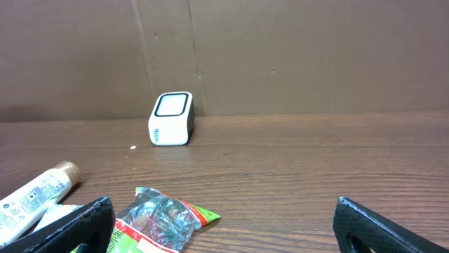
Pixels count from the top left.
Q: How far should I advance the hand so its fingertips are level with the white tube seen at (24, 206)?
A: 175 mm
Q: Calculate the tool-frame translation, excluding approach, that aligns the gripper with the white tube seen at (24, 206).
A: 289 mm to the left / 172 mm down
